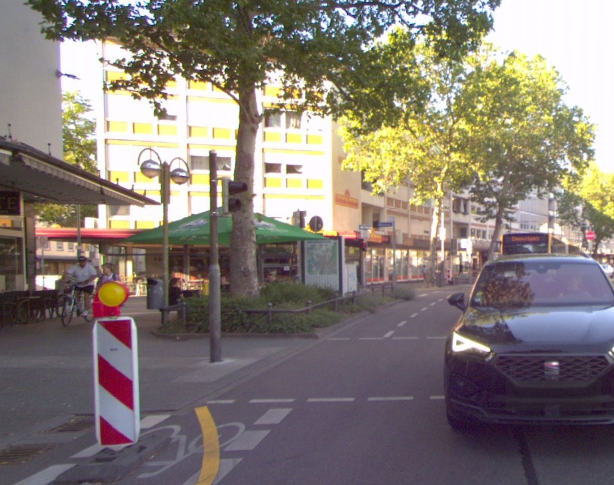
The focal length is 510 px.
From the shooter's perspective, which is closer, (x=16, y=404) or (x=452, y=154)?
(x=16, y=404)

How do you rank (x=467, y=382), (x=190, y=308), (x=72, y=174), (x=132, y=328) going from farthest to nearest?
(x=132, y=328)
(x=72, y=174)
(x=190, y=308)
(x=467, y=382)

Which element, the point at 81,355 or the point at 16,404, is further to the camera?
the point at 16,404

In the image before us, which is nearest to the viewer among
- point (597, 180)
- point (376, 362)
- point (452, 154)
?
point (376, 362)

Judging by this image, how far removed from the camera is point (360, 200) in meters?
38.1

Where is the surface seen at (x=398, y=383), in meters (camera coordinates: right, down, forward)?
(1.29, 1.98, 7.13)

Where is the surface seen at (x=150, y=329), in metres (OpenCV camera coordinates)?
(-3.66, 2.28, 15.11)

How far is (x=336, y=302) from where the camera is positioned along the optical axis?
14.1m

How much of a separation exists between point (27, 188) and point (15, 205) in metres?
0.70

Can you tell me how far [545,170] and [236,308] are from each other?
128ft

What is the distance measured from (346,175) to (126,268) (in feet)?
49.7

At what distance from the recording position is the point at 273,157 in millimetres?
34422

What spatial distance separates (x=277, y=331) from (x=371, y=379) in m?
4.19

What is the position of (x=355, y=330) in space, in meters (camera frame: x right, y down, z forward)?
(1.26, 2.16, 12.81)

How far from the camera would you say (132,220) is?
3424cm

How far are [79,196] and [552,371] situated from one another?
53.6 feet

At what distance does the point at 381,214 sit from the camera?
42.4m

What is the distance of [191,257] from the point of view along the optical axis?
41.6 meters

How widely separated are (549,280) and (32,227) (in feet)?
59.7

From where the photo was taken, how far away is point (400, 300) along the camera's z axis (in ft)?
67.0

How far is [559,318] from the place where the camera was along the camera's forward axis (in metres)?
4.45

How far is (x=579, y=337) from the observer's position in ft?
12.5
